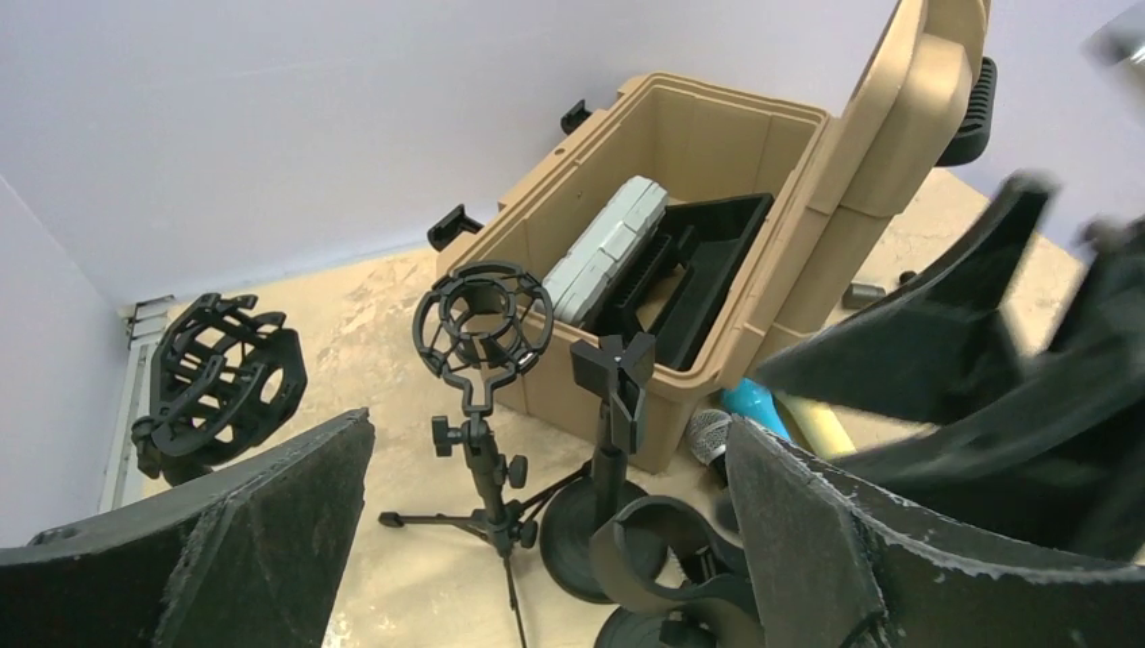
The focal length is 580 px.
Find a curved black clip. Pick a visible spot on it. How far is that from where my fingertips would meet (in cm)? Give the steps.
Where the fingertips would meet: pixel (550, 424), depth ≈ 14.8 cm
Curved black clip: pixel (713, 600), depth ≈ 25.2 cm
Forward = object depth - fingertip depth = 25.2 - 14.8 = 10.4 cm
Right of the fingertips ≈ 6.6 cm
Down from the fingertips ≈ 9.4 cm
Total distance = √(forward² + right² + down²) = √(10.4² + 6.6² + 9.4²) = 15.5 cm
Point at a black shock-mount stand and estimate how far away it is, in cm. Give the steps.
Location: (224, 350)
Opposite edges: (150, 369), (290, 416)
Apparent size = √((290 - 150)² + (416 - 369)²) = 148 px
True size ≈ 8.8 cm
Depth = focal length · true size / apparent size = 580 · 8.8 / 148 = 34.5 cm
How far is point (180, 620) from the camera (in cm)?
7.4
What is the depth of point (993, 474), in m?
0.133
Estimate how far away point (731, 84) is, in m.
0.796
